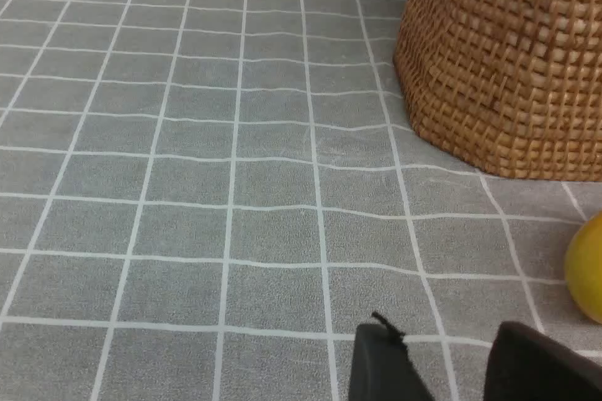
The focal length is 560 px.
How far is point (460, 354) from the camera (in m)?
0.243
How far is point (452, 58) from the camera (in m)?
0.313
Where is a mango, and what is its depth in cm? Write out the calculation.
Pixel: (596, 268)
Opposite edges: (591, 217), (591, 319)
Size in pixels = 319 - 217 = 102 px
Actual size ≈ 4.5 cm
Depth = focal length * actual size / size in pixels = 560 * 4.5 / 102 = 24.7 cm
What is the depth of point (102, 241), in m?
0.282
